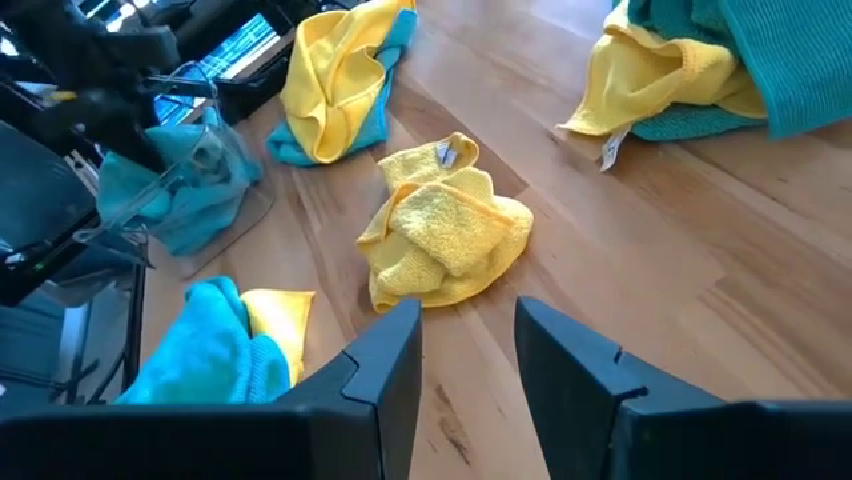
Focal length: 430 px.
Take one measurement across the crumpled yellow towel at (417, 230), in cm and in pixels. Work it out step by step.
True size ≈ 12.9 cm
Opposite edges: (359, 250), (512, 199)
Apparent size = √((512 - 359)² + (250 - 199)²) = 161 px
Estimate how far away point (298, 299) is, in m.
0.370
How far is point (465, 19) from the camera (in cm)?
50.8
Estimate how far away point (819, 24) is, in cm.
22.9
